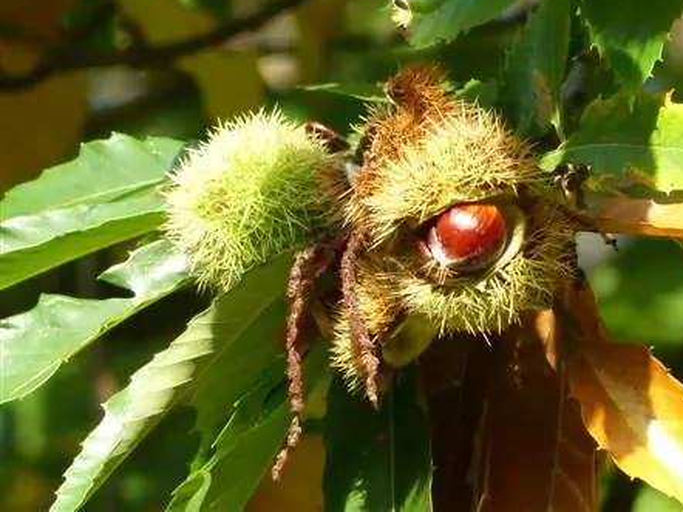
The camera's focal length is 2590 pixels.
- the glossy brown chestnut at (467, 235) observed depth: 70.1 centimetres
- the shaded leaf at (538, 67) depth value: 76.2 centimetres
- sensor-to-point (243, 147) distance: 75.7 centimetres
- depth of point (489, 221): 70.5 centimetres
- distance from camera to point (592, 409): 72.5 centimetres
- the glossy brown chestnut at (467, 235) → the shaded leaf at (538, 67) length: 8.2 centimetres
